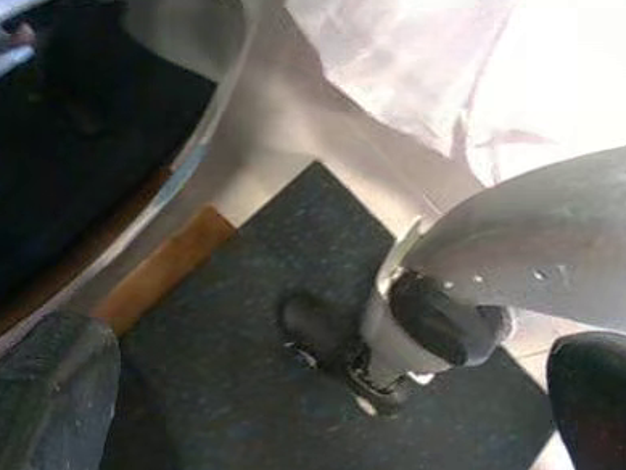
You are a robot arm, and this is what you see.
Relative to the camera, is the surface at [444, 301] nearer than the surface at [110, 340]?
No.
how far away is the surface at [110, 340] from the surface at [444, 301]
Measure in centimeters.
35.1 centimetres.
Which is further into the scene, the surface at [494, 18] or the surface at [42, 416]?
The surface at [494, 18].
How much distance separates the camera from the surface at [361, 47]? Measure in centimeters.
51.5 centimetres.
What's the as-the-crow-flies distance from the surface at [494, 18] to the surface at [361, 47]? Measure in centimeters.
10.8 centimetres.
